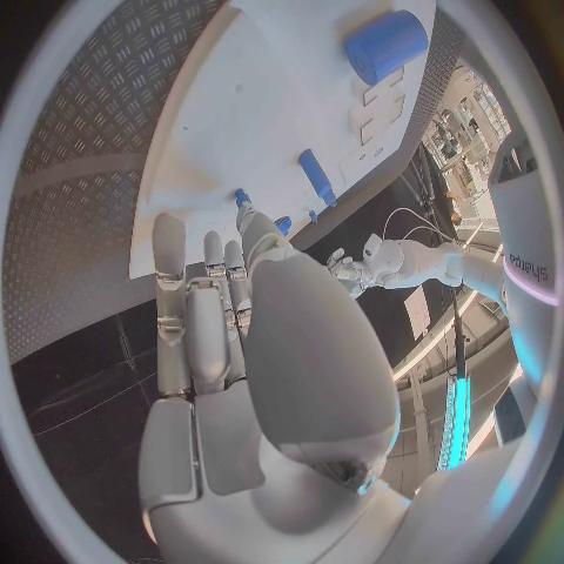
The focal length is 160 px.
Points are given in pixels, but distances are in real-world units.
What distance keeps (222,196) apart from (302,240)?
0.46 meters

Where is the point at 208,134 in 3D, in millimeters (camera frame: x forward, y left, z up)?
(82, 45, 78)

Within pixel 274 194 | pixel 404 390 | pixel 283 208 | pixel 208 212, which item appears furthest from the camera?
pixel 404 390

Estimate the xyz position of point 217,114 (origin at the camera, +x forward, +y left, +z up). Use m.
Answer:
(0.074, 0.037, 0.084)

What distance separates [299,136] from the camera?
128mm

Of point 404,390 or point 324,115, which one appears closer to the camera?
point 324,115

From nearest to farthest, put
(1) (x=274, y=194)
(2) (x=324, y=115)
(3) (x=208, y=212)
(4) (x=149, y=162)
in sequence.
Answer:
(4) (x=149, y=162) → (2) (x=324, y=115) → (3) (x=208, y=212) → (1) (x=274, y=194)

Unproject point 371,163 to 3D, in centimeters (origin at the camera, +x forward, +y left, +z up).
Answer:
(26.7, -20.4, 20.2)

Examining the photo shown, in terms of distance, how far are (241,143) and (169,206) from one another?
73 mm

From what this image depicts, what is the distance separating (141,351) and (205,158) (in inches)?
31.89

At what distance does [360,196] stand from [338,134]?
0.43 m

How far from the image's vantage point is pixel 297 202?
0.27 m

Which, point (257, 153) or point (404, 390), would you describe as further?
point (404, 390)

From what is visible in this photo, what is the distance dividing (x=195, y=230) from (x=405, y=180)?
0.90 metres

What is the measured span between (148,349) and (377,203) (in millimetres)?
1259

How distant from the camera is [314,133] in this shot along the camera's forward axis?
0.433 feet

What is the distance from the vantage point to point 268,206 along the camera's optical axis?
0.22m

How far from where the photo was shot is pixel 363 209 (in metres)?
0.70

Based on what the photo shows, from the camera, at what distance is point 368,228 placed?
2.343ft

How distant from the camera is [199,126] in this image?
73mm

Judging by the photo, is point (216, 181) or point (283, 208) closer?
point (216, 181)

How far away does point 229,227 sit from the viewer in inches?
8.15

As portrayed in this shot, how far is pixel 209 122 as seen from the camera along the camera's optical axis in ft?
0.25
